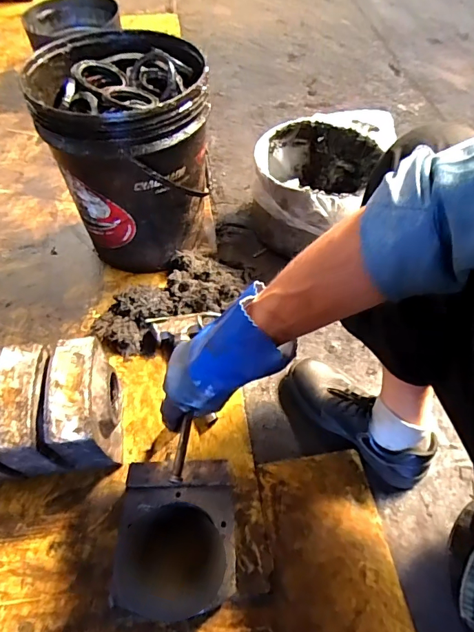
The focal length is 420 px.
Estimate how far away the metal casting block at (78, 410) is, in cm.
65.5
